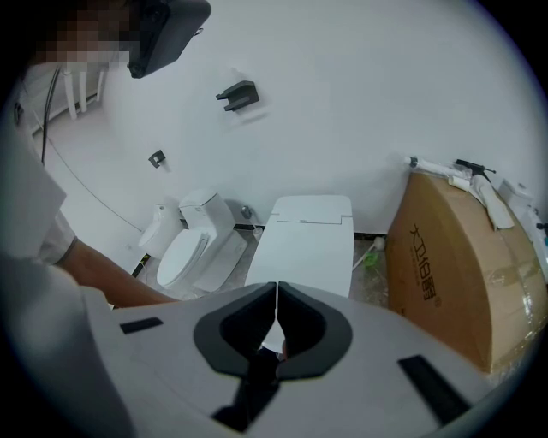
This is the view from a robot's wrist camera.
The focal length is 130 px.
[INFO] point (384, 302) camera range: 0.59 m.
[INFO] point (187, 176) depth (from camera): 1.08 m.
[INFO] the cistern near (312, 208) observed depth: 0.63 m.
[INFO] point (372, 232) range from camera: 0.82 m.
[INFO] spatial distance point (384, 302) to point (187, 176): 1.87 m.
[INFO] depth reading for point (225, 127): 0.65 m.
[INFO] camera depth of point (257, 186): 0.90 m.
